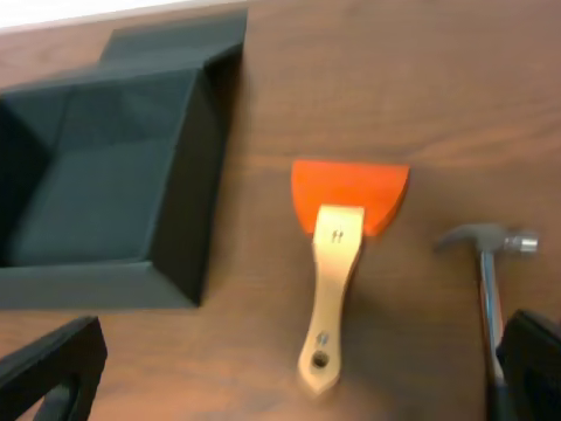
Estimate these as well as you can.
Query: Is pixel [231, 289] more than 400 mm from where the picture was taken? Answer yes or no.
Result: No
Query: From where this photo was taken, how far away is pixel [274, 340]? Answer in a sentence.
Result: I'd say 256 mm.
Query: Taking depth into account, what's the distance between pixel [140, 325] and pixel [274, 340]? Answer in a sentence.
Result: I'd say 101 mm.
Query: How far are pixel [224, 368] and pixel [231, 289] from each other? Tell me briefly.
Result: 56 mm
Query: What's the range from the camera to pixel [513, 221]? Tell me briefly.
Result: Looks like 275 mm.
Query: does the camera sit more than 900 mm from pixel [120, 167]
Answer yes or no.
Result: No
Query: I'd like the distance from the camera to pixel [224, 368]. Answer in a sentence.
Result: That's 251 mm.
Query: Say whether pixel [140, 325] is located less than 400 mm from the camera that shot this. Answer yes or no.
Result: Yes
